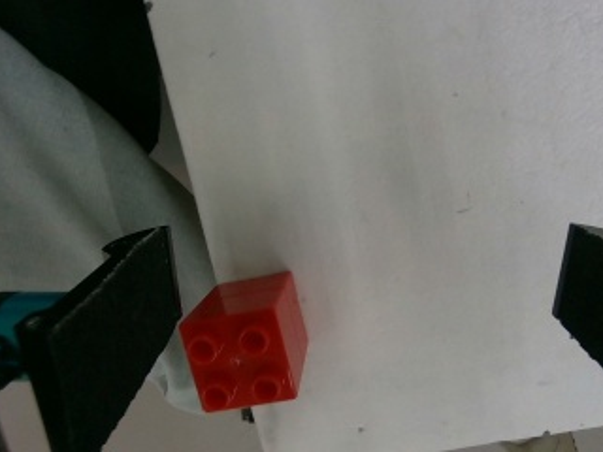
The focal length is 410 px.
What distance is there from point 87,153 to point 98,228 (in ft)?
0.15

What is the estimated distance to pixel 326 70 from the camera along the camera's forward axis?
14.5 cm

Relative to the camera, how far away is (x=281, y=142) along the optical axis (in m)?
0.15

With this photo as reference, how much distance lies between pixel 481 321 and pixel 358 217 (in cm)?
6.4

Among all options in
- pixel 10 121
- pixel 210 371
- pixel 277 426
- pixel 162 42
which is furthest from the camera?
pixel 10 121

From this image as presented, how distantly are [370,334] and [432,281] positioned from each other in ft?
0.10

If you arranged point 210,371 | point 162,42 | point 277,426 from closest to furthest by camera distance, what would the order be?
point 210,371
point 162,42
point 277,426

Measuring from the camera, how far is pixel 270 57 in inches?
5.74

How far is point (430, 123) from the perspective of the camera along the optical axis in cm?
14.7

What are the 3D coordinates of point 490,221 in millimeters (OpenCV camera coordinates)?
(72, -2, 152)

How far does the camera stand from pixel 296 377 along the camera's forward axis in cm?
13.1

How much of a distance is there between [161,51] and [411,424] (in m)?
0.17

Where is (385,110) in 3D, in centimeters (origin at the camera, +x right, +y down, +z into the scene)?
(3.0, -4.2, 14.7)

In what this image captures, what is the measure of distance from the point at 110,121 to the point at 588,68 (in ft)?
0.81

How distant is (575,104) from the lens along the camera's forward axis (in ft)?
0.47

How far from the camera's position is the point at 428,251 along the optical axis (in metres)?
0.15

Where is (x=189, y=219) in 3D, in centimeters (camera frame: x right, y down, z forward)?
(-7.1, -0.4, 26.7)

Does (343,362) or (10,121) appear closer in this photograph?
(343,362)

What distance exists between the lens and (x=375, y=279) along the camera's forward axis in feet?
0.52

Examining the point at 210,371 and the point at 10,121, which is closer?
the point at 210,371

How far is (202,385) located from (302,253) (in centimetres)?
5.8

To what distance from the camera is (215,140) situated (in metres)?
0.15
